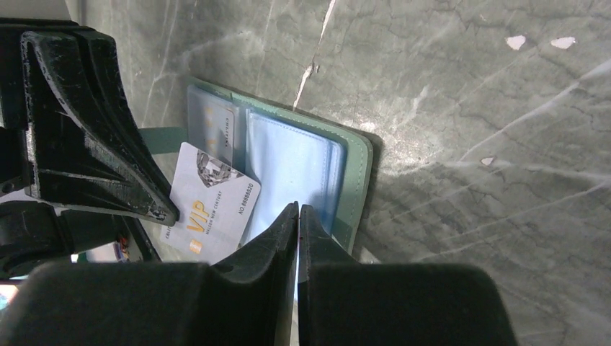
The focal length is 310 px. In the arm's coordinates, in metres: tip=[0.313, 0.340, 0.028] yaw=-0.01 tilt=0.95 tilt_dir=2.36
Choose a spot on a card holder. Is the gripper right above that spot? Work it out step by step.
Card holder: at (300, 154)
Spot straight below the gripper: (320, 203)
Offset right in the image ≈ -0.006 m
Offset up in the image ≈ 0.025 m
Image right, in the arm's axes = (cos(yaw), sin(yaw)) = (cos(-0.01), sin(-0.01)) = (1.000, -0.010)
Image up, in the arm's axes = (-sin(yaw), cos(yaw)) = (0.010, 1.000)
Move = offset right · image right + offset up · image up = -0.006 · (1.000, -0.010) + 0.025 · (0.010, 1.000) = (-0.006, 0.025) m
New position = tip + move = (0.313, 0.340) + (-0.006, 0.025) = (0.307, 0.365) m
Length of the move = √((-0.006)² + 0.025²) = 0.026 m
Lined up (within 0.02 m)? 0.026 ≥ 0.02, so no
